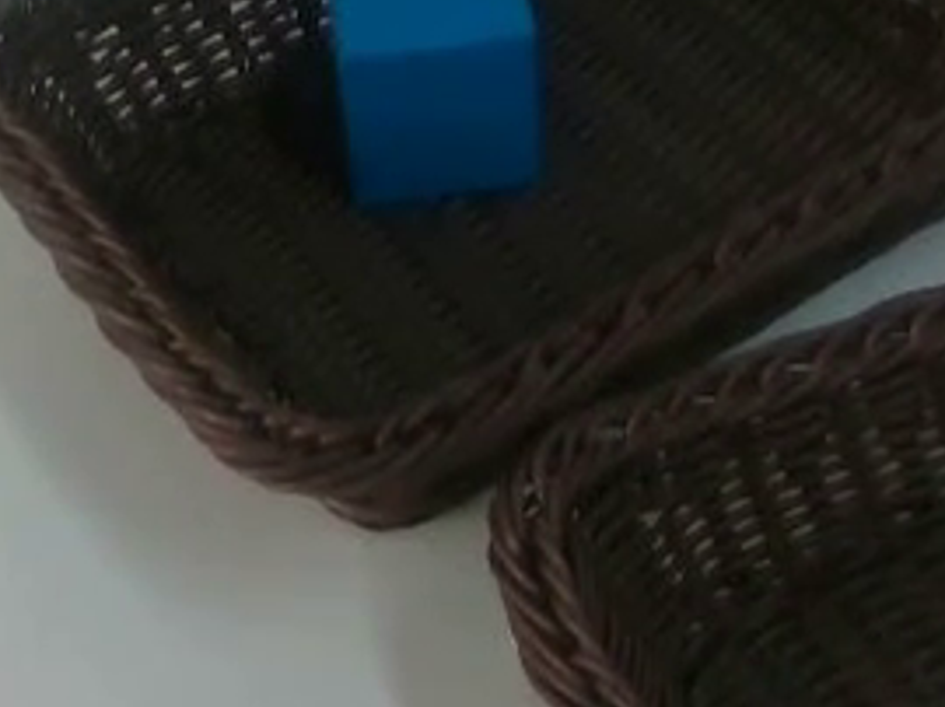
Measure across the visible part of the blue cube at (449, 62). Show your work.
Actual size ≈ 4.9 cm
Edges: (338, 76), (536, 52)
Size in pixels = √((536 - 338)² + (76 - 52)²) = 199 px
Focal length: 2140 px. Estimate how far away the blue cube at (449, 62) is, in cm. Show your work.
Depth = focal length · actual size / size in pixels = 2140 · 4.9 / 199 = 52.7 cm
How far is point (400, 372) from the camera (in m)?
0.52
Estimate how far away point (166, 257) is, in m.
0.56
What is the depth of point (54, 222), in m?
0.49
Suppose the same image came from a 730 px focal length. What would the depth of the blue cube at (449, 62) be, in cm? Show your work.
Depth = focal length · actual size / size in pixels = 730 · 4.9 / 199 = 18.0 cm
